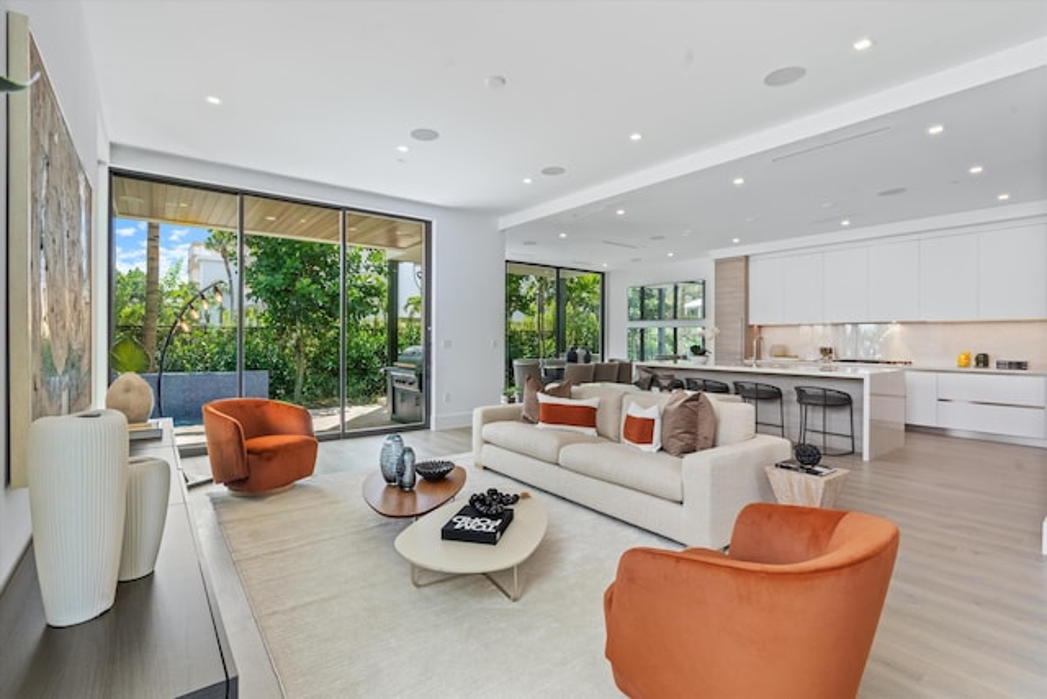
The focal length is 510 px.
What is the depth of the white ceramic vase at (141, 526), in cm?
138.1
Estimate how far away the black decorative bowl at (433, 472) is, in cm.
343.8
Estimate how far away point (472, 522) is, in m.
2.545
